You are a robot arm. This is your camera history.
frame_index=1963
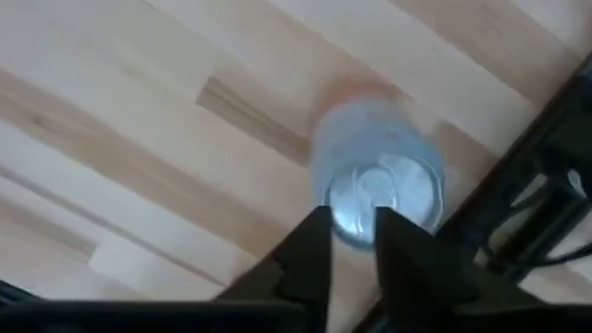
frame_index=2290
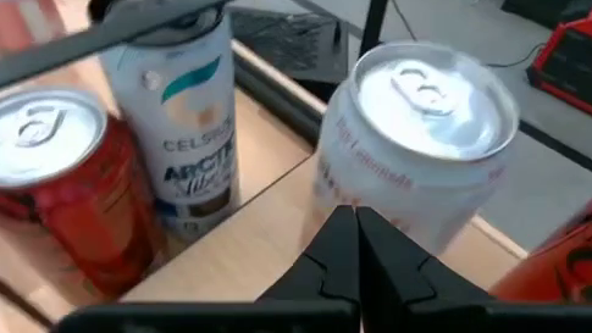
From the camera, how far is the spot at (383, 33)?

Approx. 192.7 centimeters.

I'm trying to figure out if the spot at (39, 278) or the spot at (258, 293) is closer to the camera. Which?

The spot at (258, 293).

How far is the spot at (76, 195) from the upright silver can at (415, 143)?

Approx. 12.9 centimeters.

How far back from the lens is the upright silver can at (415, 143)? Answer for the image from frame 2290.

Approx. 12.2 centimeters.

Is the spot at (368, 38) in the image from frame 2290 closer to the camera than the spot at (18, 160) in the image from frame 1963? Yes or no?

Yes.

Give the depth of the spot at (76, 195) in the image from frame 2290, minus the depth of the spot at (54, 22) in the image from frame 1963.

-10.8 centimeters.

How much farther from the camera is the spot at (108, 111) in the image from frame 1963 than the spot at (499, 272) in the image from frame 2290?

6.3 centimeters.

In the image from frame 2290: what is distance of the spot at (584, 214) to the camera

Approx. 13.8 centimeters.

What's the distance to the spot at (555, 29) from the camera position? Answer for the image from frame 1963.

Approx. 22.5 centimeters.

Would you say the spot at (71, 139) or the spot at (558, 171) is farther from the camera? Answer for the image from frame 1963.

The spot at (71, 139).

